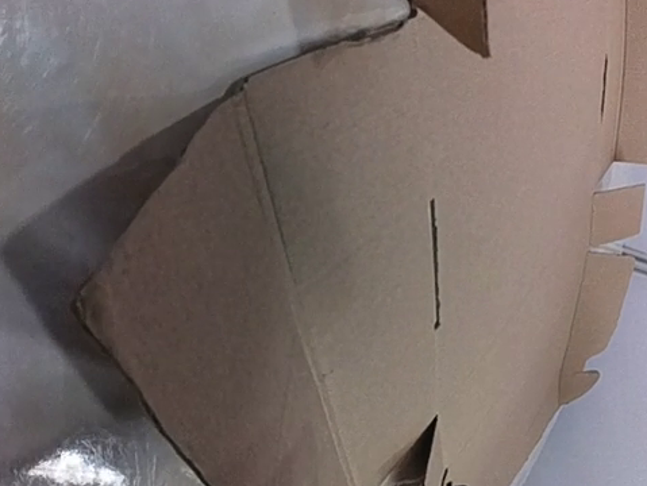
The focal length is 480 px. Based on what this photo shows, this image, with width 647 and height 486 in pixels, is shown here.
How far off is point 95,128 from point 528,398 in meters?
0.408

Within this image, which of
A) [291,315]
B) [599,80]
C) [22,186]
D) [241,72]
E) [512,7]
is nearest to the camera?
[22,186]

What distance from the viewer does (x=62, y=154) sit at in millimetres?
70

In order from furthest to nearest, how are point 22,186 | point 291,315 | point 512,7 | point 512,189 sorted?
point 512,189 > point 512,7 > point 291,315 > point 22,186

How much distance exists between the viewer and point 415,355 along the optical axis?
182 mm

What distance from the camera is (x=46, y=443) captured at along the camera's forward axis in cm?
7.8

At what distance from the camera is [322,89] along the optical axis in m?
0.107

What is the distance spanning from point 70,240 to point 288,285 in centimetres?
5.5

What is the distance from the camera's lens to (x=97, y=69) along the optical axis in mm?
70

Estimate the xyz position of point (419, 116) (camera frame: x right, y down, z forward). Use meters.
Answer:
(0.029, -0.038, 0.140)

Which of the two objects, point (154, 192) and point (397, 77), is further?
point (397, 77)

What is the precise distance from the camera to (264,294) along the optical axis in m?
0.103

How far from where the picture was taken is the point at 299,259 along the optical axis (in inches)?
4.61

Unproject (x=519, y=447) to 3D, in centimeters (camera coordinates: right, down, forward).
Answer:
(20.1, 21.0, 43.2)

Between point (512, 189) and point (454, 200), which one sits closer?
point (454, 200)

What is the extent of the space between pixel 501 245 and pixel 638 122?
0.877 ft

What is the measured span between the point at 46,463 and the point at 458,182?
0.505 ft

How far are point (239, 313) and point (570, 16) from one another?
0.790ft

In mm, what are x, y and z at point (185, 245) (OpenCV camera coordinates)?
(-24, 0, 81)

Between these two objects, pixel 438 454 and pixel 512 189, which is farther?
pixel 438 454

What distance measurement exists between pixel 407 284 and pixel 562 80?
0.164m

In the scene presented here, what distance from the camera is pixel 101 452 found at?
0.088 metres

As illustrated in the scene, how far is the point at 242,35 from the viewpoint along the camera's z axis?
88 mm
